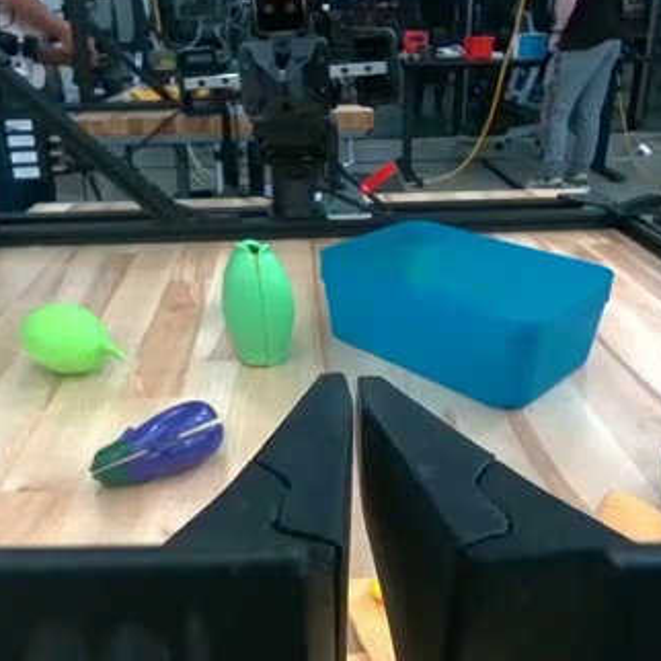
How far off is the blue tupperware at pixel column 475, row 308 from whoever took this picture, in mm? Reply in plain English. The blue tupperware at pixel column 475, row 308 sits 420 mm from the camera.
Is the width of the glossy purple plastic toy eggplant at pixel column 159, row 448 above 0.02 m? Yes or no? Yes
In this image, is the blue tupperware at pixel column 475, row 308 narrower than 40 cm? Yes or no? Yes
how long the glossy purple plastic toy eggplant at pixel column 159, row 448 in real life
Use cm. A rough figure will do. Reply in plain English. The length of the glossy purple plastic toy eggplant at pixel column 159, row 448 is about 7 cm.
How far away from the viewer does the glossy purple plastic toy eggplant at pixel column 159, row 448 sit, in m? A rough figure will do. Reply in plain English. Along the camera's viewing axis, the glossy purple plastic toy eggplant at pixel column 159, row 448 is 0.36 m out.
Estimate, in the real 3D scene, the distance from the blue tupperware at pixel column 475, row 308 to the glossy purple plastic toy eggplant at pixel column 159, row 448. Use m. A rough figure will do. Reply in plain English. As the crow flies, the blue tupperware at pixel column 475, row 308 to the glossy purple plastic toy eggplant at pixel column 159, row 448 is 0.21 m.
